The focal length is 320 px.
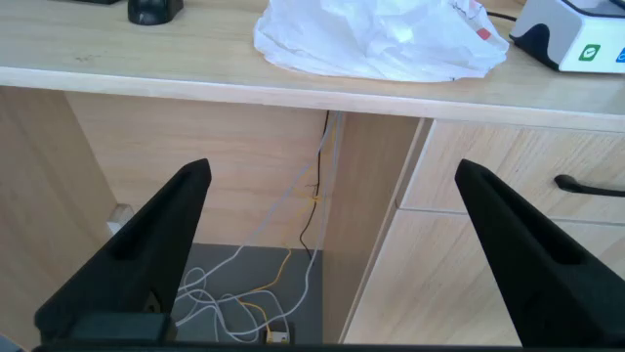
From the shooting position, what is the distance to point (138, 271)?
0.079m

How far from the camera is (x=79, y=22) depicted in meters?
0.393

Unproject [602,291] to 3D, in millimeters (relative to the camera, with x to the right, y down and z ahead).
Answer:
(67, 26, 75)

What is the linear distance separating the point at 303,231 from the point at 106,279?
1.211 meters

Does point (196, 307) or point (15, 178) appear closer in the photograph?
point (15, 178)

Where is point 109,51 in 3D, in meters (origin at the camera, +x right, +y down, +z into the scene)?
(-0.219, -0.139, 0.347)

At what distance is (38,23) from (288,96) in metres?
0.325

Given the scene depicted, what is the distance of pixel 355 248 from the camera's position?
0.665 m

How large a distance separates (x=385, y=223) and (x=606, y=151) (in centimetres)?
26.4

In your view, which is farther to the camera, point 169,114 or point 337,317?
point 169,114

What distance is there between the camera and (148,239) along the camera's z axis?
9.1cm

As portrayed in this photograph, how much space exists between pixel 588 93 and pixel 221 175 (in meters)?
0.971

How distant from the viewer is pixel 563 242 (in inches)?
3.54

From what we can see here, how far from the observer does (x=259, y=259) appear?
4.229 feet

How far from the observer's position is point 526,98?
326 millimetres

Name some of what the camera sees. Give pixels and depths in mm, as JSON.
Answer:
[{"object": "bag", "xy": [381, 39], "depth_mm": 258}]

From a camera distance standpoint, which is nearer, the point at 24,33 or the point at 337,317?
the point at 24,33

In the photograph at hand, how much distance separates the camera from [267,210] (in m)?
1.201
